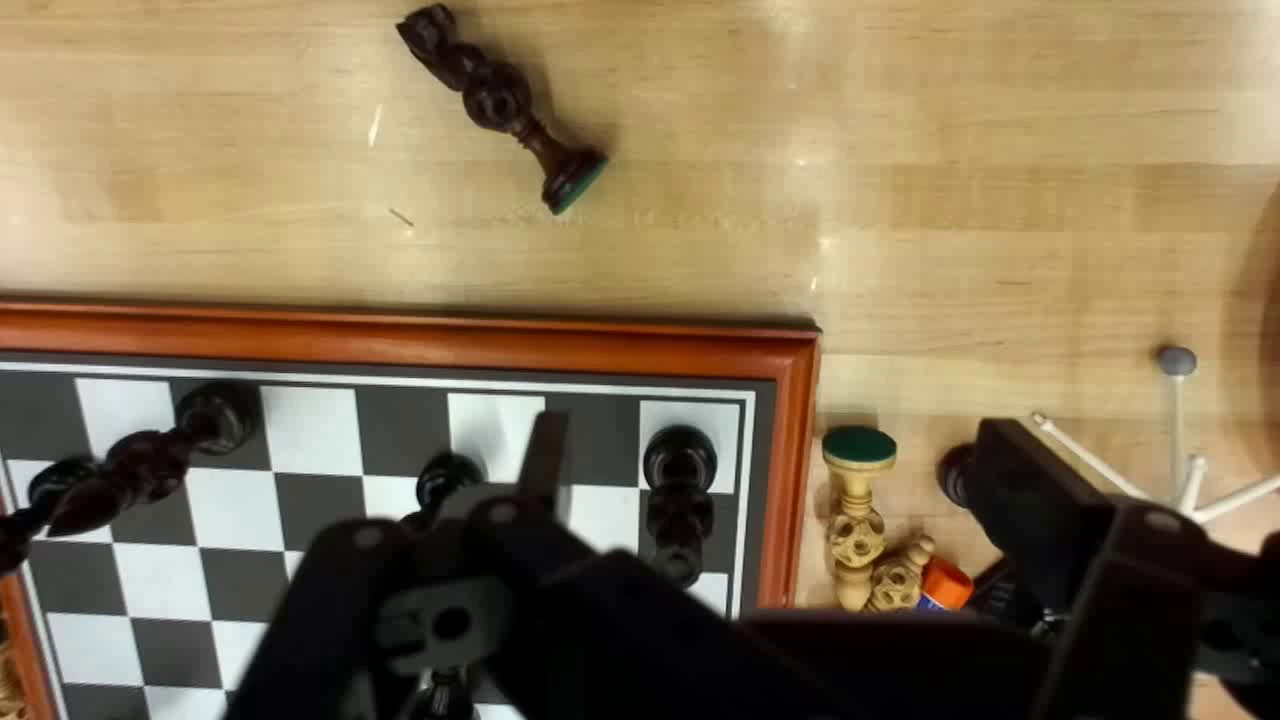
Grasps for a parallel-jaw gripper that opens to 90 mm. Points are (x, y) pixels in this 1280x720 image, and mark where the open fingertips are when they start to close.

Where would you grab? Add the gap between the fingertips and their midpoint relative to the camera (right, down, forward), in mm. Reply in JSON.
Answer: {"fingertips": [[596, 484], [766, 522]], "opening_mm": 65, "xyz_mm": [15, 53, 272]}

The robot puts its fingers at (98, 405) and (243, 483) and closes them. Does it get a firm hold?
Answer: No

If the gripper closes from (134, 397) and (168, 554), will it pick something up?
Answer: Yes

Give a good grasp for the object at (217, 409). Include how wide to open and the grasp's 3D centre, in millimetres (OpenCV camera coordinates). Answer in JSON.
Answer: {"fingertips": [[96, 423], [180, 523]], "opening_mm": 44, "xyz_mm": [-177, 40, 259]}

